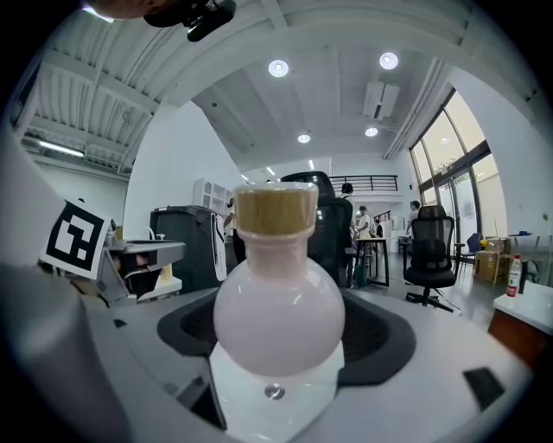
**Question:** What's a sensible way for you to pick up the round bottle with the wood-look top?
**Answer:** Grip its neck gently and keep it upright.

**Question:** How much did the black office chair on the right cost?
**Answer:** I can't tell the chair's price from what I see.

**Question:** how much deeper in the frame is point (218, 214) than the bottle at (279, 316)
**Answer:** 1.37m

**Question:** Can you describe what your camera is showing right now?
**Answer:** A round, pale pinkish-white bottle with a wood-look stopper is right in front of me, in a bright, high-ceilinged workspace. Behind it are black office chairs, desks and a few people in the background. There is a black-and-white square marker on the left and tall windows on the right.

